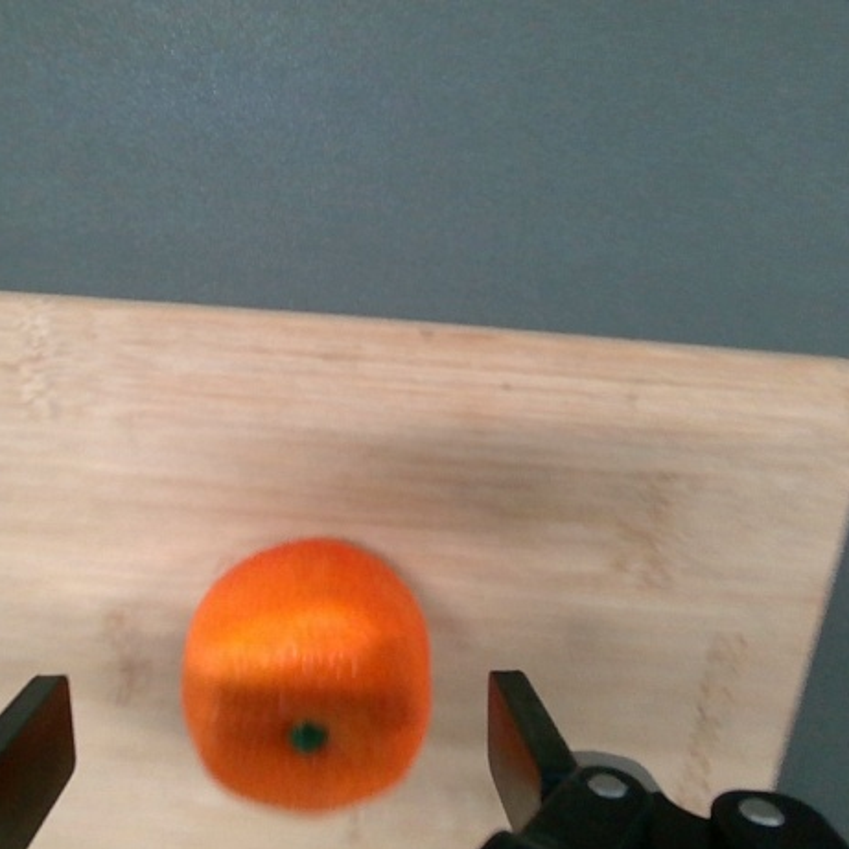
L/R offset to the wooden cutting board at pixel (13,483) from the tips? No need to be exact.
left by 8 cm
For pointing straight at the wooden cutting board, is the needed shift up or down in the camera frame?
up
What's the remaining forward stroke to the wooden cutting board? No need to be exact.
approximately 5 cm
